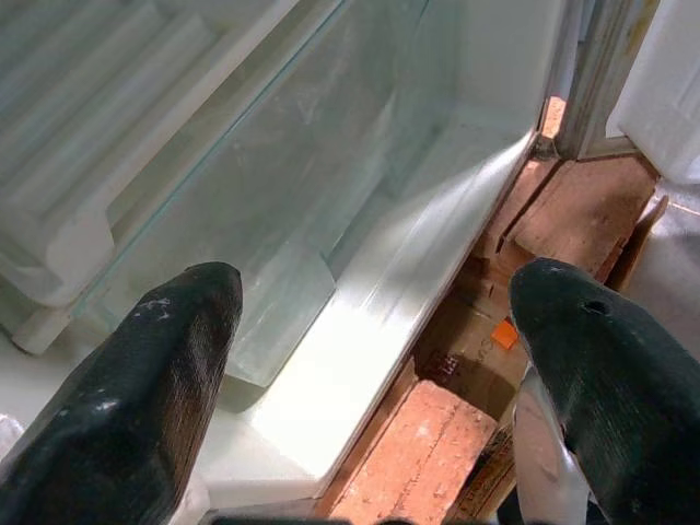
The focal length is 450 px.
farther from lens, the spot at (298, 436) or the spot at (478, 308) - the spot at (478, 308)
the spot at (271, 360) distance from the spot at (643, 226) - 0.51 m
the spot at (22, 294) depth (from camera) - 0.19 m
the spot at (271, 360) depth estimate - 0.39 m
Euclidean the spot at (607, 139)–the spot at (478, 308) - 0.30 m
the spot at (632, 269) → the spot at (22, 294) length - 0.64 m
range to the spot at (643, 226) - 0.58 m
